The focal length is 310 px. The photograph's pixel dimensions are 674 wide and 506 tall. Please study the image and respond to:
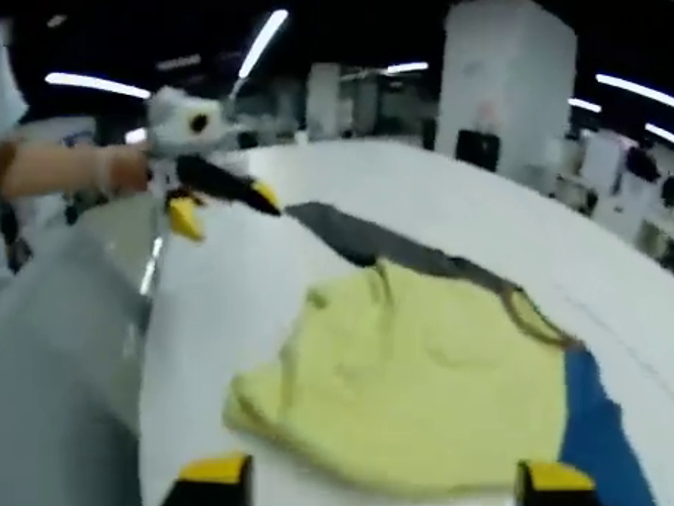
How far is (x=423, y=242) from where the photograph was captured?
50.7 centimetres

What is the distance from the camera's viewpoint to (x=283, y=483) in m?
0.169

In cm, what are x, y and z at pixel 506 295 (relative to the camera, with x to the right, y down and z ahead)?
(22.5, 4.9, 35.9)

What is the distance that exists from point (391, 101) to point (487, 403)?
5.286m

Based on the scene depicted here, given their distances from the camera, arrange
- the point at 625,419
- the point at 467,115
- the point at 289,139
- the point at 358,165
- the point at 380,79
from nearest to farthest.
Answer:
the point at 625,419 < the point at 358,165 < the point at 467,115 < the point at 380,79 < the point at 289,139

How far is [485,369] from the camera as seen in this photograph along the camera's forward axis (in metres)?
0.251

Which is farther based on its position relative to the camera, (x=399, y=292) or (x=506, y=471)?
(x=399, y=292)

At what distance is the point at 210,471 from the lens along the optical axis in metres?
0.075

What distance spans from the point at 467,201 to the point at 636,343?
551 millimetres

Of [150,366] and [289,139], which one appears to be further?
[289,139]

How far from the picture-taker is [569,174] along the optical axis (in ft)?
6.405

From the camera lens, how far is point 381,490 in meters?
0.157

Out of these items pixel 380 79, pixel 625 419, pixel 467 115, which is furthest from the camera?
pixel 380 79

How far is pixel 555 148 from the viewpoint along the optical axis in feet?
6.593

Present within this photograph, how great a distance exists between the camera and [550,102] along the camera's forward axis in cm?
234.3

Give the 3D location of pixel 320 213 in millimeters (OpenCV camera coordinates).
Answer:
(-35, -81, 625)

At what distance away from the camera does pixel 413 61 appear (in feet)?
13.484

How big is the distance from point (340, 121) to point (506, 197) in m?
5.162

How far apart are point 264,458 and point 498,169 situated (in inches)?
115.77

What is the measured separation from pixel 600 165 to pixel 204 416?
2.663m

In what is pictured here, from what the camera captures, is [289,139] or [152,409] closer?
[152,409]

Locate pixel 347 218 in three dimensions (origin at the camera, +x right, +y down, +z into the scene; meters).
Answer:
(0.021, -0.070, 0.605)

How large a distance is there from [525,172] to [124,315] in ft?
10.637
